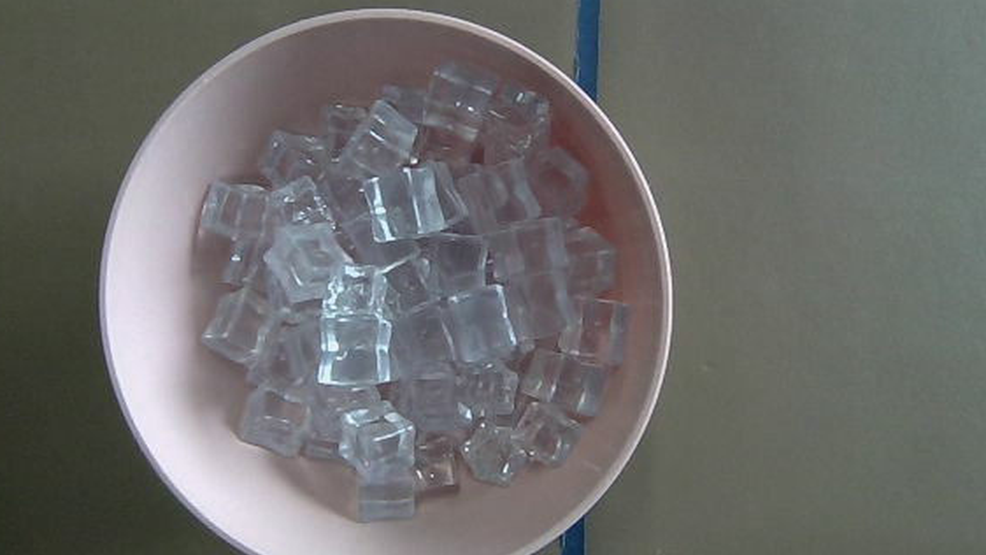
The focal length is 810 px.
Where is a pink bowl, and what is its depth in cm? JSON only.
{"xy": [278, 508], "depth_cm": 31.3}
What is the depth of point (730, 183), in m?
0.365
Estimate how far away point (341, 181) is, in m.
0.322
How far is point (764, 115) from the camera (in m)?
0.363
